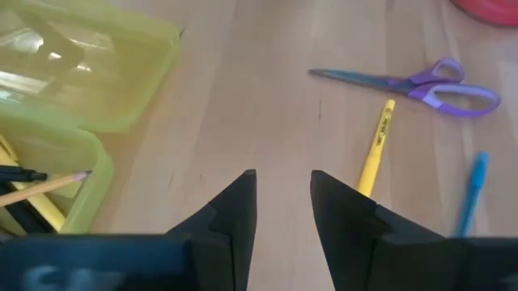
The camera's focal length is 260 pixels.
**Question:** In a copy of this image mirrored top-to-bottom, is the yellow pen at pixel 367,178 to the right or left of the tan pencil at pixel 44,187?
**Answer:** right

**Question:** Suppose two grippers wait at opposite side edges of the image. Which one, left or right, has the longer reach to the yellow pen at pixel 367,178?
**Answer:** left

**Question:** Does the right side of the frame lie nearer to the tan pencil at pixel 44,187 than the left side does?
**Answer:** no

